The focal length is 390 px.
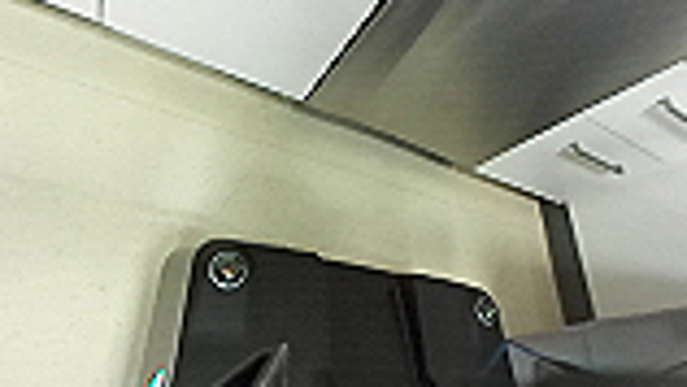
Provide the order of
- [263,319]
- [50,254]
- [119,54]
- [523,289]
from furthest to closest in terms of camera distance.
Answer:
[523,289], [119,54], [50,254], [263,319]

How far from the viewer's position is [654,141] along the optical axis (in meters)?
1.10

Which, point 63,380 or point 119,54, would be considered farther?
point 119,54

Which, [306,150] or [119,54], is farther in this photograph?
[306,150]

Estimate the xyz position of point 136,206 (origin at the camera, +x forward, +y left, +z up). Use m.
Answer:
(0.804, 0.423, -0.027)

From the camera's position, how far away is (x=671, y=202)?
116.8 centimetres

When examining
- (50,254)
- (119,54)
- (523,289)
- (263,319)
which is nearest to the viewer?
(263,319)

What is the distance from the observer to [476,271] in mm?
1260

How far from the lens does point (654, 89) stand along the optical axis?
934 mm

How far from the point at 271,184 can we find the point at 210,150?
16.6 cm

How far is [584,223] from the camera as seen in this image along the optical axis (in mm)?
1366

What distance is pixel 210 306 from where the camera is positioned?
1.787 ft

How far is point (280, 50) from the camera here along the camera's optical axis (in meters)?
0.87

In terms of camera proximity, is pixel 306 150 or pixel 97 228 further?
pixel 306 150

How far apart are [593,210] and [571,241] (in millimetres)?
126

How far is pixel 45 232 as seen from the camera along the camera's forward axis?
0.72 meters

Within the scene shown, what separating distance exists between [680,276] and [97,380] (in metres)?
1.45

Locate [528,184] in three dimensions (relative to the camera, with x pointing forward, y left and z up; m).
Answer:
(1.363, -0.634, 0.030)

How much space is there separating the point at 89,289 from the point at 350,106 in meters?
0.70

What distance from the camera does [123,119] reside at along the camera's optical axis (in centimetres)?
85.2

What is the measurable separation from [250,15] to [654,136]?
42.75 inches

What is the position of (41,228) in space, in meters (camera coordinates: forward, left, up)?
(0.717, 0.554, -0.064)

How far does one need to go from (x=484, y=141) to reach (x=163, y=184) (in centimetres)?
85.5
